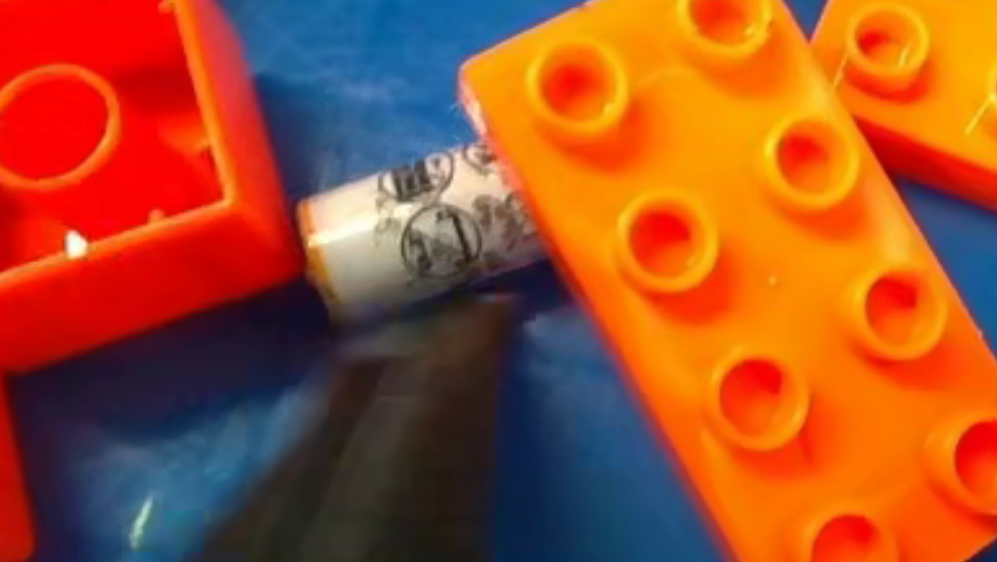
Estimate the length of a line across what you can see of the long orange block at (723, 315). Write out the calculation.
Real size ≈ 3.1 cm
Opposite edges: (625, 373), (904, 209)
Size in the image = √((904 - 625)² + (373 - 209)²) = 324 px
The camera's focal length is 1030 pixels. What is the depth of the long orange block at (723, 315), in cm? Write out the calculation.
Depth = focal length · real size / size in the image = 1030 · 3.1 / 324 = 9.9 cm
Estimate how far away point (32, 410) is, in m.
0.104
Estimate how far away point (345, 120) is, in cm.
11.8
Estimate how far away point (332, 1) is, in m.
0.124
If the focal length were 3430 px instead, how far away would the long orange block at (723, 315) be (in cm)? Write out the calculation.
Depth = focal length · real size / size in the image = 3430 · 3.1 / 324 = 32.8 cm
